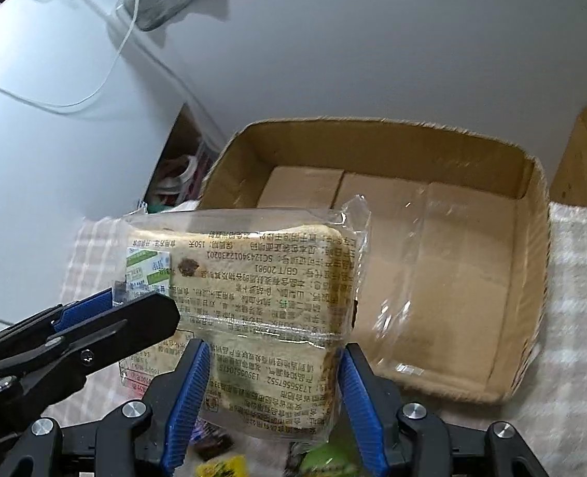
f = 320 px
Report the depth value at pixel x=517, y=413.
Approximately 16.0 centimeters.

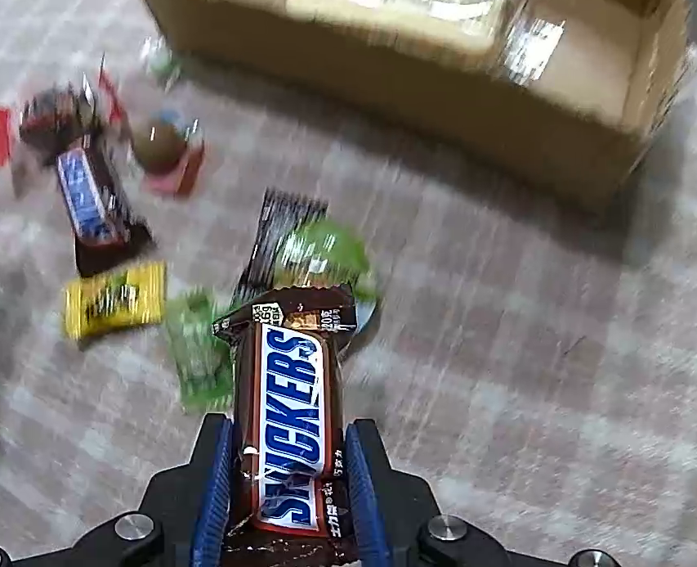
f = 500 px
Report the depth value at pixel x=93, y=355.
Approximately 20.6 centimeters.

